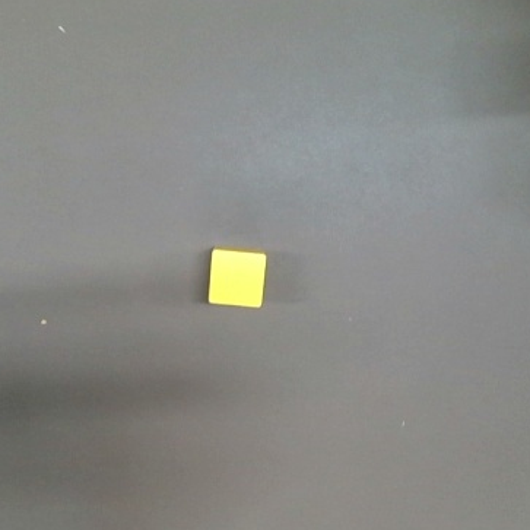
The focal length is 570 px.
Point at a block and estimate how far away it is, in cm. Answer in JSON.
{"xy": [238, 278], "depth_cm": 51.7}
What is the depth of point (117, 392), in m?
0.593
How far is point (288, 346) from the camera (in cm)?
58.1
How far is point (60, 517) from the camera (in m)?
0.629
